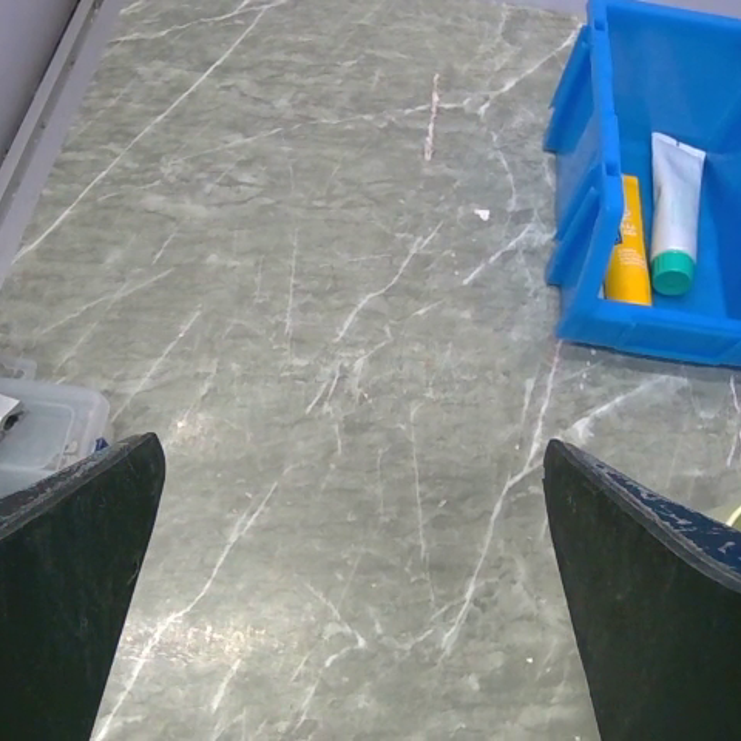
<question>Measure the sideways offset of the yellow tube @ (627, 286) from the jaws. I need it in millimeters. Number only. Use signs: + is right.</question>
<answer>+176</answer>
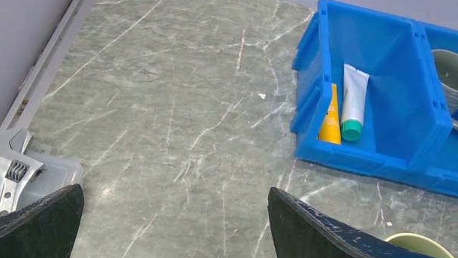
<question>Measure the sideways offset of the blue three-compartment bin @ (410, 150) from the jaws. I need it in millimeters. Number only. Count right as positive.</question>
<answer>+296</answer>
